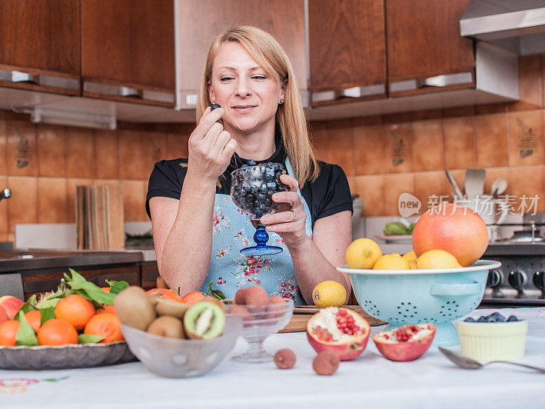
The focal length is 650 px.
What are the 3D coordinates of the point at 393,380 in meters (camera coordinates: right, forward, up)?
(0.14, 0.76, -0.20)

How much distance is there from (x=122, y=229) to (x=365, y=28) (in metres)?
1.50

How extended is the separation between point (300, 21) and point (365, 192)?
0.93 meters

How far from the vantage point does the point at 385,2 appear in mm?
3045

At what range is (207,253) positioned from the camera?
4.94 feet

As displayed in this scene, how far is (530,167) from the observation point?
3033mm

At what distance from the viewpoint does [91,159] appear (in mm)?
3342

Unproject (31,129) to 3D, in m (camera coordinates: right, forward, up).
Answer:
(-1.16, 3.13, 0.36)

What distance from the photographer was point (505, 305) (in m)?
2.53

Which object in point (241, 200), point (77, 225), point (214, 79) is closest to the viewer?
point (241, 200)

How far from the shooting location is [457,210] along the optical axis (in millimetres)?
1051

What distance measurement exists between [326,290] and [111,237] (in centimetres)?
205

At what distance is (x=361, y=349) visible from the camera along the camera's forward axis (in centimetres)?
87

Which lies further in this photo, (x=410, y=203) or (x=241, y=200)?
(x=410, y=203)

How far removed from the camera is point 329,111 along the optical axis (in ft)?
10.9

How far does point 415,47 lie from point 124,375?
97.4 inches

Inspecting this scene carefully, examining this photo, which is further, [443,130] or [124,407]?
[443,130]

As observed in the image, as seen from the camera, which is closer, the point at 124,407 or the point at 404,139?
the point at 124,407

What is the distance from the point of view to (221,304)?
2.72ft

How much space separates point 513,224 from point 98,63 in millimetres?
1932

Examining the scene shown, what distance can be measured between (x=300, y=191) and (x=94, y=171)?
1.87 metres

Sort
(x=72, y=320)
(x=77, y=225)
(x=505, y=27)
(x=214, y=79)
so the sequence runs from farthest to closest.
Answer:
(x=77, y=225) → (x=505, y=27) → (x=214, y=79) → (x=72, y=320)

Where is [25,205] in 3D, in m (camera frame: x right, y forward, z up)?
(-1.17, 3.08, -0.01)
